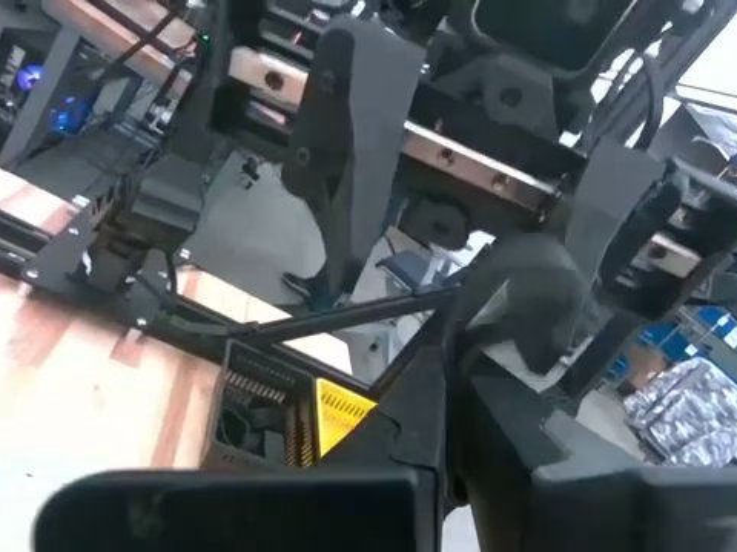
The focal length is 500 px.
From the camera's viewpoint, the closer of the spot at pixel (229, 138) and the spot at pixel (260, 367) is the spot at pixel (229, 138).
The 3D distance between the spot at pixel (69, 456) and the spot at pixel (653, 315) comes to 43 cm.
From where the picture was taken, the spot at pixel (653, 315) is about 18 cm away.
